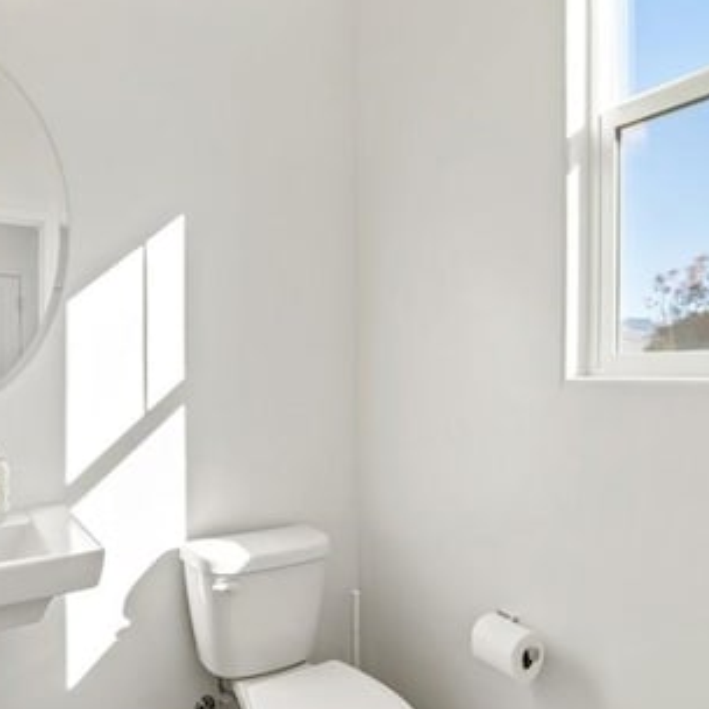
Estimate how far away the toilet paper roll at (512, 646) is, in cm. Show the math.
Opposite edges: (472, 626), (543, 662)
True size ≈ 18.3 cm
Apparent size = √((543 − 472)² + (662 − 626)²) = 80 px
Focal length ≈ 610 px
Depth = focal length × true size ÷ apparent size = 610 × 18.3 ÷ 80 = 139.5 cm
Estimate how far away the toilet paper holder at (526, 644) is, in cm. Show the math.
Opposite edges: (502, 610), (528, 670)
True size ≈ 15.1 cm
Apparent size = √((528 − 502)² + (670 − 610)²) = 65 px
Depth = focal length × true size ÷ apparent size = 610 × 15.1 ÷ 65 = 141.7 cm
